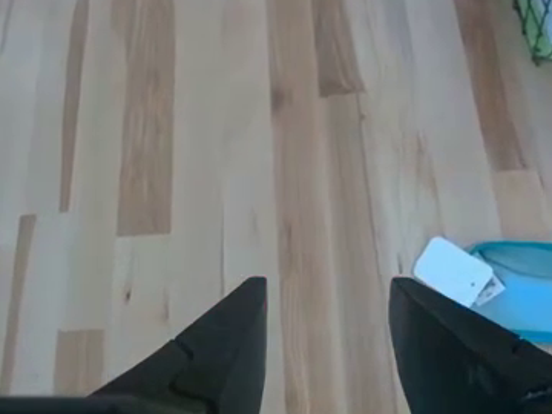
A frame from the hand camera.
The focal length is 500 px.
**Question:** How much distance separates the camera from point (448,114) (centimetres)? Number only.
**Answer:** 42.1

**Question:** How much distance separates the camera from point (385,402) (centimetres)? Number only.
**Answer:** 35.1

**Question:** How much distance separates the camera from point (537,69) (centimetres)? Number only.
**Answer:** 42.6

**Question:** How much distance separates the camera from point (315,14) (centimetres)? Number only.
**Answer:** 46.9

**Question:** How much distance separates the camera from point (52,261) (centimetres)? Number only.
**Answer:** 41.2

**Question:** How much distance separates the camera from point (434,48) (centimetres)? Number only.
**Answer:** 44.4

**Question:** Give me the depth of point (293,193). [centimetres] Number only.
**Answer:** 41.1

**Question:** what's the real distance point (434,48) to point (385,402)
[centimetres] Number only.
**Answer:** 30.2

